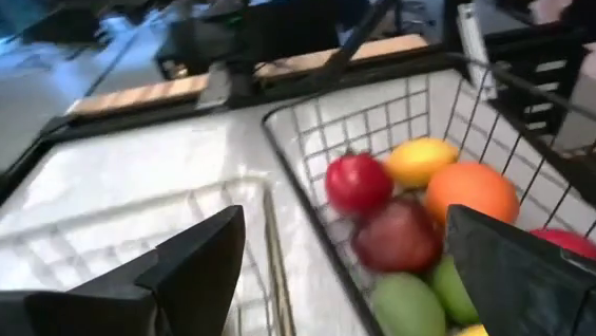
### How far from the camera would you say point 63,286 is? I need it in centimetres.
37.9

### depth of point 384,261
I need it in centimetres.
27.8

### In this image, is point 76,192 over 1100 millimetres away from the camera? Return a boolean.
False

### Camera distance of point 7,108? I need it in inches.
124.4

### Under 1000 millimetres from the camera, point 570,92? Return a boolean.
True

